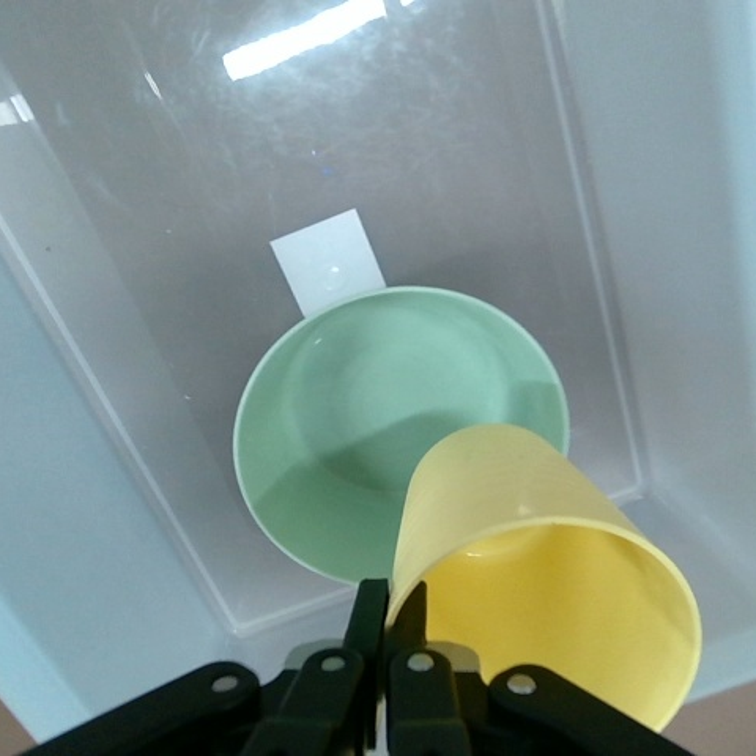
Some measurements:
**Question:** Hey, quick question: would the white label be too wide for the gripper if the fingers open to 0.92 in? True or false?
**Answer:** True.

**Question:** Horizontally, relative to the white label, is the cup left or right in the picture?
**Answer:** right

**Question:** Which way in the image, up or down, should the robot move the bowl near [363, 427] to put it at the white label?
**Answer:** up

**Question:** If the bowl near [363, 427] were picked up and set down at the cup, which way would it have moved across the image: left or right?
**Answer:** right

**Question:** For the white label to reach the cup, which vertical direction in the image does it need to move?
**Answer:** down

